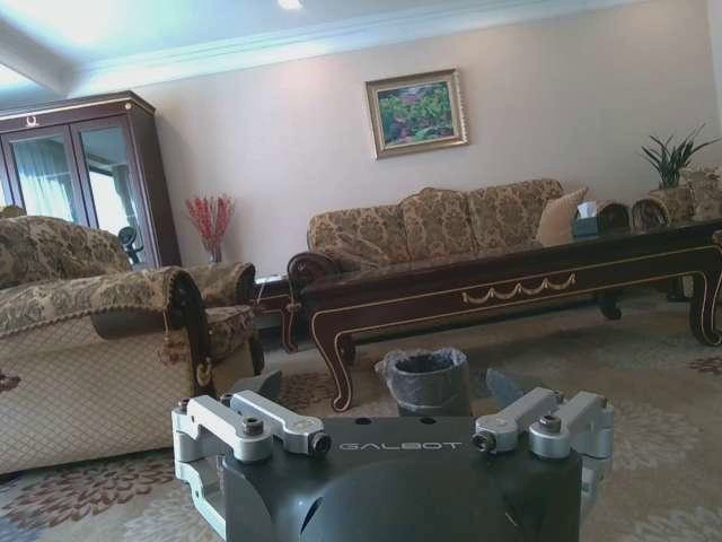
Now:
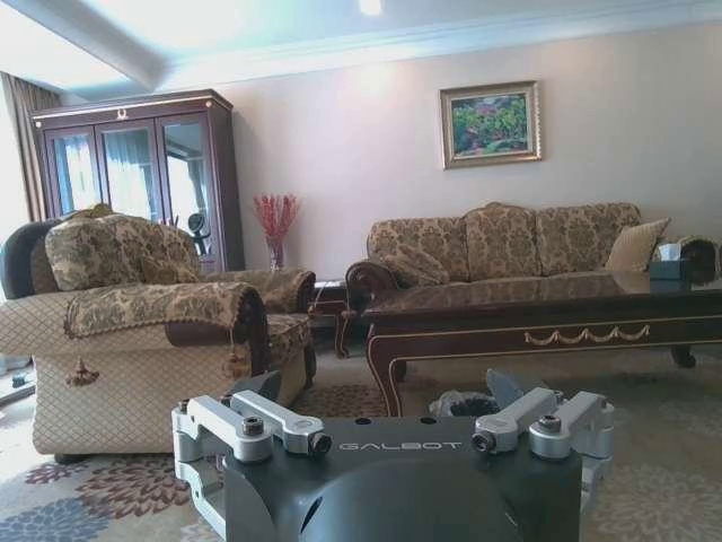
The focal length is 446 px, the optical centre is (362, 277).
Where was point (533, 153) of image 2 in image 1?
[459, 138]
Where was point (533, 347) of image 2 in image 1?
[470, 306]
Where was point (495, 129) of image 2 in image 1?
[422, 117]
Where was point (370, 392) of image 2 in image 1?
[321, 377]
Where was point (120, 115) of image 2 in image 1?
[29, 123]
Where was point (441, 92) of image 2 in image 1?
[367, 84]
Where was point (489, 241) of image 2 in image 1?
[425, 224]
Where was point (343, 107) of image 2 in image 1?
[271, 104]
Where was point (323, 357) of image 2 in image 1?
[272, 353]
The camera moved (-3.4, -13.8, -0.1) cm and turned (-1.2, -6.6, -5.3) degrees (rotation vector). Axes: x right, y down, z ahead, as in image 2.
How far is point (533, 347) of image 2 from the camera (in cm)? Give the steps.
Match in image 1: (470, 306)
Lens distortion: small
Corrected for the turn = (470, 306) rotated by (1.2, 6.6, 5.3) degrees = (523, 310)
Disparity in y = 310 - 347 = -37 px
Pixels from centre = 310 - 277 = 33 px
Depth = (focal length · move down - pixels from centre · move ahead) / disparity = (446 · (-13.8) - 33 · (-0.1)) / (-37) = (-6154.8 - (-3.3)) / (-37) = -6151.5 / (-37) = 166.3 cm
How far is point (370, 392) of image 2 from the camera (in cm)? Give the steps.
Match in image 1: (321, 377)
Lens distortion: small
Corrected for the turn = (321, 377) rotated by (1.2, 6.6, 5.3) degrees = (364, 365)
Disparity in y = 365 - 392 = -27 px
Pixels from centre = 365 - 277 = 88 px
Depth = (focal length · move down - pixels from centre · move ahead) / disparity = (446 · (-13.8) - 88 · (-0.1)) / (-27) = (-6154.8 - (-8.8)) / (-27) = -6146 / (-27) = 227.6 cm
